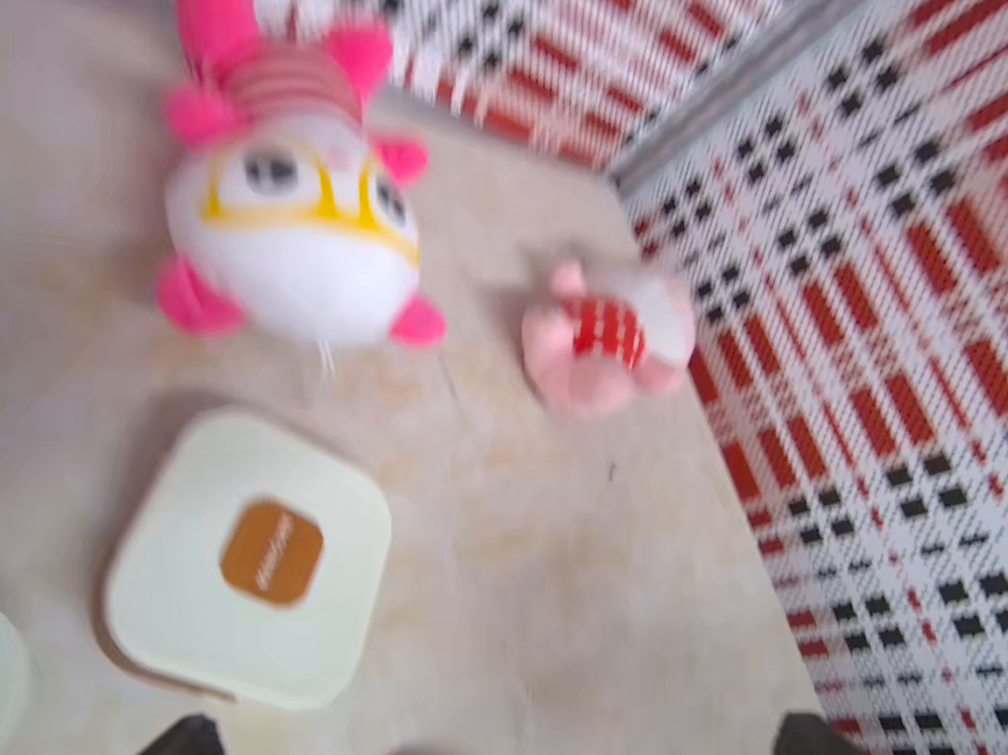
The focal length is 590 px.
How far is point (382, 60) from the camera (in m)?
0.350
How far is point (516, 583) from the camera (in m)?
0.375
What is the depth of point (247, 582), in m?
0.243
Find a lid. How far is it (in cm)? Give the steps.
Pixel: (243, 584)
Edges: (134, 519), (375, 600)
Size in the image = √((375 - 134)² + (600 - 519)²) = 254 px
Real size ≈ 10.5 cm
Depth = focal length · real size / size in the image = 590 · 10.5 / 254 = 24.4 cm
